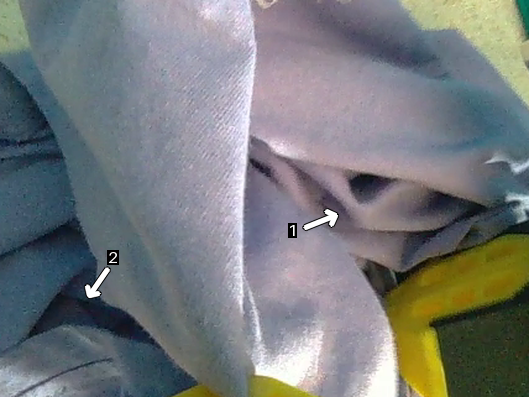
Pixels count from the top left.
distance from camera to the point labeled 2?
171 mm.
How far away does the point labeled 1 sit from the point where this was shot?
165 mm.
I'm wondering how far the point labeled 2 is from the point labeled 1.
93 mm.
